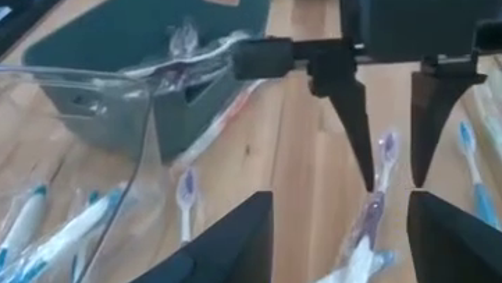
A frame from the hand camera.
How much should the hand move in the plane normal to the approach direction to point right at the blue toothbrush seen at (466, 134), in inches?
5.0 in to the right; 3.2 in down
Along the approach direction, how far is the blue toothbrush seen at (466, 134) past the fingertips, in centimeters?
roughly 27.0 cm
